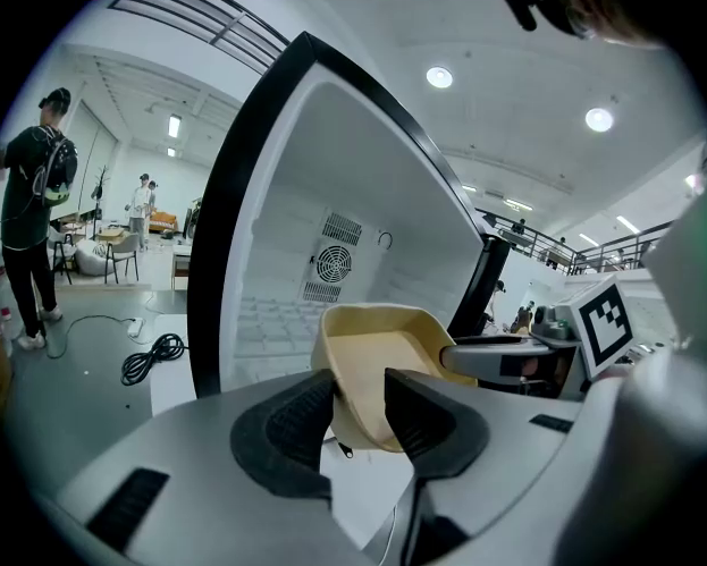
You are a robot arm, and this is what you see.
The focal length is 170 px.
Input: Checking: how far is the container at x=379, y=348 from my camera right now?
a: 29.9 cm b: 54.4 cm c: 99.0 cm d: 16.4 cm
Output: d
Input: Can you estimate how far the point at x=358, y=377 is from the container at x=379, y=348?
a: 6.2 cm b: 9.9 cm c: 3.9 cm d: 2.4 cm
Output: c
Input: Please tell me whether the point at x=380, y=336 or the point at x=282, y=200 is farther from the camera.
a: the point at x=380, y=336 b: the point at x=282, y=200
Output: b
